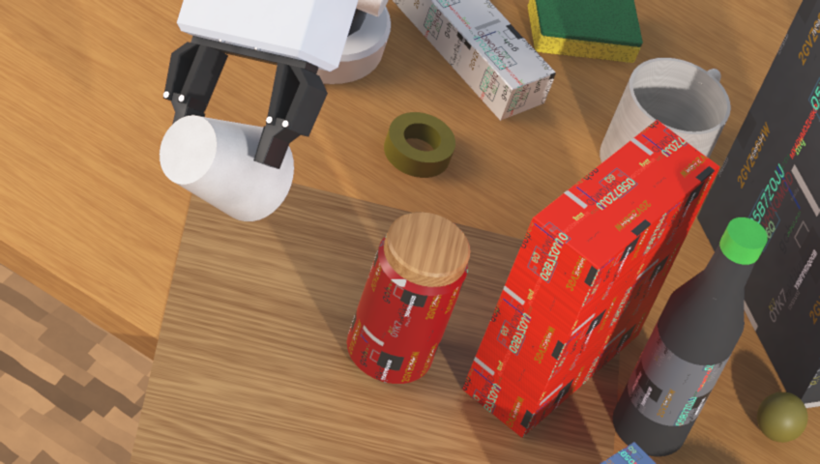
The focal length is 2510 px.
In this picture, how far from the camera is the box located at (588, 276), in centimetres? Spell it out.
one hundred seventy-nine centimetres

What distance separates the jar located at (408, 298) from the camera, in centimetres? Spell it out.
one hundred eighty-five centimetres

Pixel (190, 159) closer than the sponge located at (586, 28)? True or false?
true

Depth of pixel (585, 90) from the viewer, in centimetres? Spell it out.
two hundred twenty centimetres

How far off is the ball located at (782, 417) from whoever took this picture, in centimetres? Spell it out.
one hundred ninety-six centimetres

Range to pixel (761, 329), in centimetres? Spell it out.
two hundred five centimetres

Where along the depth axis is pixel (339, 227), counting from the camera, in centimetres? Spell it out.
two hundred two centimetres

